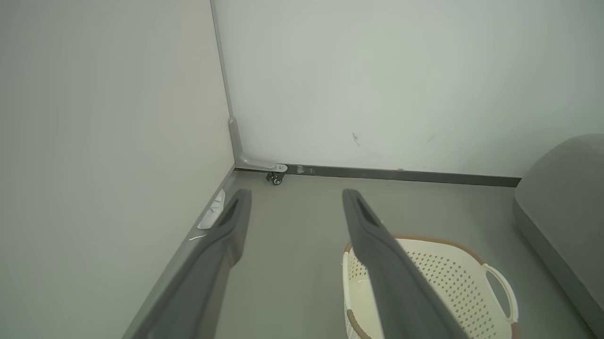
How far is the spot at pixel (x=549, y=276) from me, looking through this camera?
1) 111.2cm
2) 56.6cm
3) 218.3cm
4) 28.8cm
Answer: 2
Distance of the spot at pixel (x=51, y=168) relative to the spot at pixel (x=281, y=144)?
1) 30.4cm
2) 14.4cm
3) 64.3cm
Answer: 3
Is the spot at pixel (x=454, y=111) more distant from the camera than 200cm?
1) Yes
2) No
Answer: 2
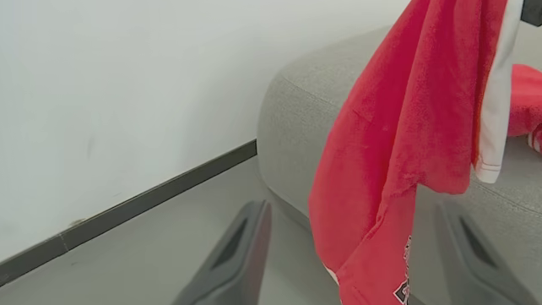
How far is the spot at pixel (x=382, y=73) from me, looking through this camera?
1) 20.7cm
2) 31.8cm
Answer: 2
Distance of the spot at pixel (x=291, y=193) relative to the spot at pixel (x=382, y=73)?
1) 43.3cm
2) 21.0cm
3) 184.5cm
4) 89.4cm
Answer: 1
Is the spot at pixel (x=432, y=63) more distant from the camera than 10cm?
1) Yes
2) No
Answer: 1
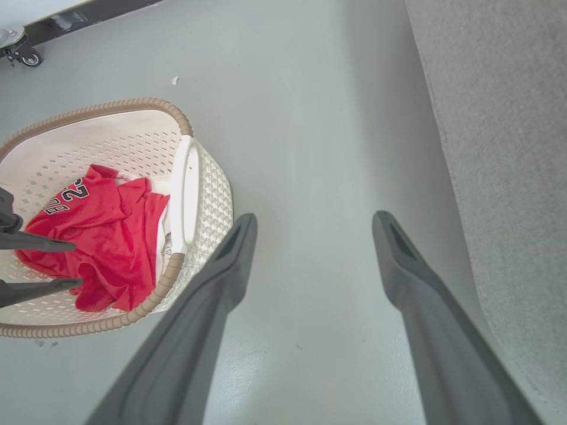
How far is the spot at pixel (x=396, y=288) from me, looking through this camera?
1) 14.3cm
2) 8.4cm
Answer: 2
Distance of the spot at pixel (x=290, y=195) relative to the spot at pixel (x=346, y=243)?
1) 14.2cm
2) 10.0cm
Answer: 2
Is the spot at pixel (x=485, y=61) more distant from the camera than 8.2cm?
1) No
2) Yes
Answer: 2
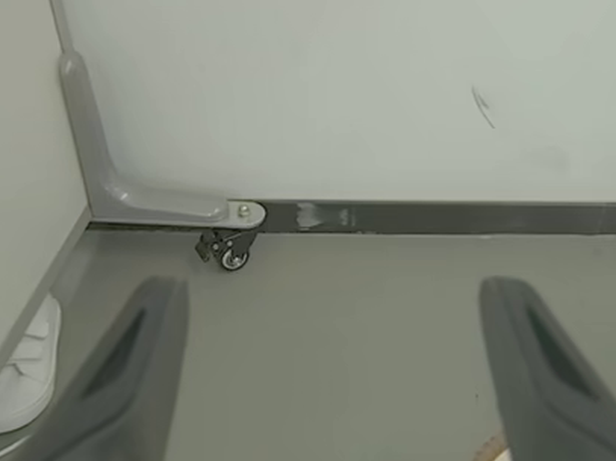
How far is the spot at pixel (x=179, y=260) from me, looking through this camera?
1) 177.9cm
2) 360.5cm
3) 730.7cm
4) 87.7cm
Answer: 4
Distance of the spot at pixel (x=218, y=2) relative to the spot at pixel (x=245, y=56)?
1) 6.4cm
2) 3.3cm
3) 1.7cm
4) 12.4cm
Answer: 1
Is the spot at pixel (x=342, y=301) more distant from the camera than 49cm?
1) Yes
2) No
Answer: 1
